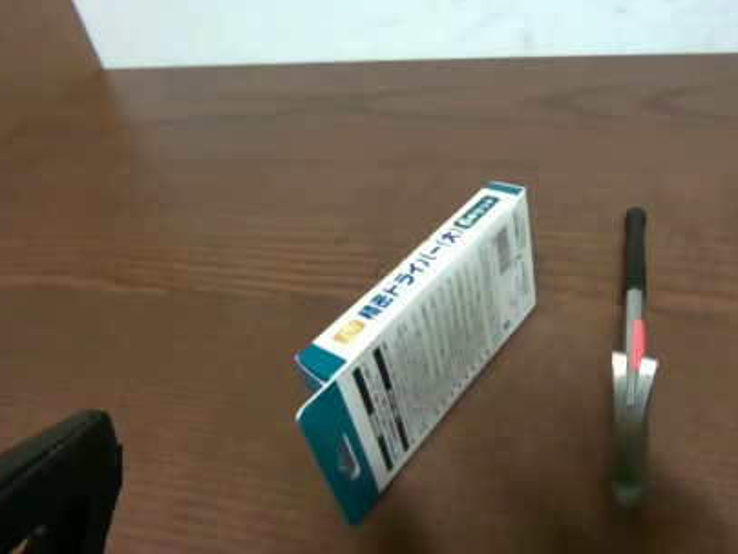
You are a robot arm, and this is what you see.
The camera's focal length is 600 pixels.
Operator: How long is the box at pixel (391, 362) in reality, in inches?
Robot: 5.7
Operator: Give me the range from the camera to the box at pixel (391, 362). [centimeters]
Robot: 23.0
